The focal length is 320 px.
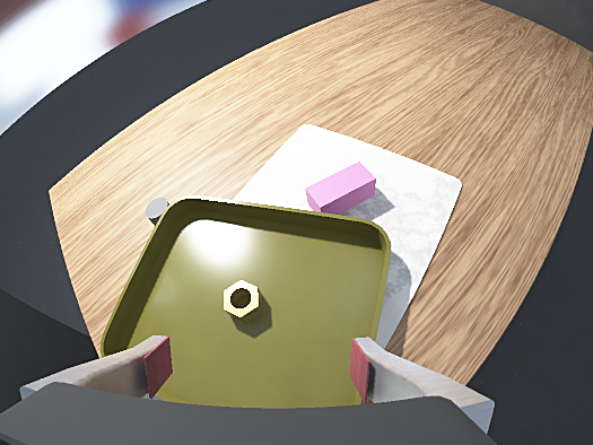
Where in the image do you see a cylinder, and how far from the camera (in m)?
(156, 209), 0.426 m

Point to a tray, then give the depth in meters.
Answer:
(297, 289), 0.351 meters

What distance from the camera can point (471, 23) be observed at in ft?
2.450

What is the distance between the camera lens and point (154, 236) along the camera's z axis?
390 millimetres

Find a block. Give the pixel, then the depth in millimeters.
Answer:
[341,190], 384 millimeters

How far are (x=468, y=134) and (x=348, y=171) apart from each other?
243 millimetres

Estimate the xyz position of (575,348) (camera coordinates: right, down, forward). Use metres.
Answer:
(1.048, 0.448, 0.787)

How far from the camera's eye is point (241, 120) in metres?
0.558

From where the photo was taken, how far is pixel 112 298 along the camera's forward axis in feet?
1.248

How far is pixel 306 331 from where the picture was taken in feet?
1.055

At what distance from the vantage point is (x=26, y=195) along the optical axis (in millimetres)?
1773

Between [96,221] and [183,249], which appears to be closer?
[183,249]

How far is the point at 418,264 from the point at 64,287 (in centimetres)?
159.4

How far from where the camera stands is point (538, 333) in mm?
859

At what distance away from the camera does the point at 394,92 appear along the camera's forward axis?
1.804ft

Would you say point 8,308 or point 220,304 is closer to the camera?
point 220,304

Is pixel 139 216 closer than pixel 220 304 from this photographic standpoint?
No

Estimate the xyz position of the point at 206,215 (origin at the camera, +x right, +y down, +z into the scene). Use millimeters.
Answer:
(-127, -11, 432)

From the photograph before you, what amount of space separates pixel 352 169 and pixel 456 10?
2.985 feet

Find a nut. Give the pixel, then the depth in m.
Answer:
(236, 295), 0.347 m

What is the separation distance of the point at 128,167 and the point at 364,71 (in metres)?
0.512
